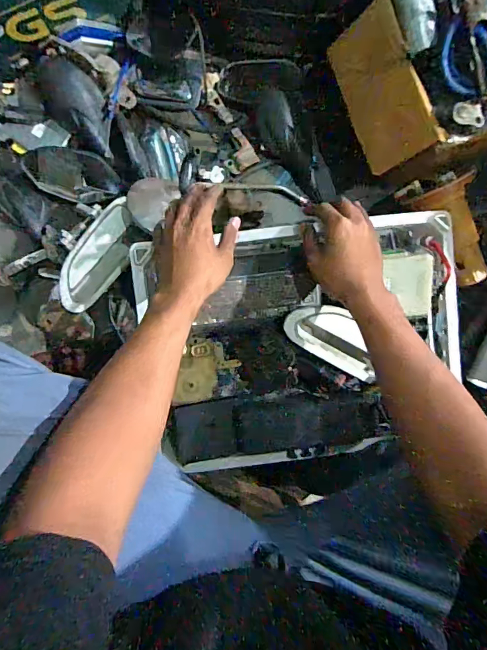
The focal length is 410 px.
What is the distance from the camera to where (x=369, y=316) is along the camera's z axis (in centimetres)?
44.3

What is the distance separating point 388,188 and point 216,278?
399 millimetres

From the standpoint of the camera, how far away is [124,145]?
0.601 meters

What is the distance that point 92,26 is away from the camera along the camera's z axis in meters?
0.566

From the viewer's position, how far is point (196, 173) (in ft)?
2.112

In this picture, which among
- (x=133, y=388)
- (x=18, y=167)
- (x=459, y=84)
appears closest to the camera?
(x=133, y=388)

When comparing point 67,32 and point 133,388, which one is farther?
point 67,32

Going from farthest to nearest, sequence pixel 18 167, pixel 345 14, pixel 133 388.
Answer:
pixel 18 167
pixel 345 14
pixel 133 388

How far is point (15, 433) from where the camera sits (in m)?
0.328

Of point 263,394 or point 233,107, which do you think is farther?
point 233,107

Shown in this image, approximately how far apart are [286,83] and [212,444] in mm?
542

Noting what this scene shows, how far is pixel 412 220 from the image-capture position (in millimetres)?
571

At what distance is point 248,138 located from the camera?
657mm

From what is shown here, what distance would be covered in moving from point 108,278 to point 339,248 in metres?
0.358

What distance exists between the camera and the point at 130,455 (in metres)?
0.322

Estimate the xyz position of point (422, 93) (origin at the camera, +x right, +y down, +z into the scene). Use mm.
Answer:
(223, -288, 508)

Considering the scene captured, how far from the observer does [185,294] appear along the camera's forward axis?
439 millimetres

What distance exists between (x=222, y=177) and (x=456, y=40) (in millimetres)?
345

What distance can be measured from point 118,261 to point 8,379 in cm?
34.3

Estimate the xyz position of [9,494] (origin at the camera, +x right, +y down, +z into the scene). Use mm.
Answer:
(-166, 120, 289)

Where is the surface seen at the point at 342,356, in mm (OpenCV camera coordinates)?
(134, 43, 554)

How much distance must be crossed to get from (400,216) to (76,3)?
0.520 meters

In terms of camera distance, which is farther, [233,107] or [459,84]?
[233,107]
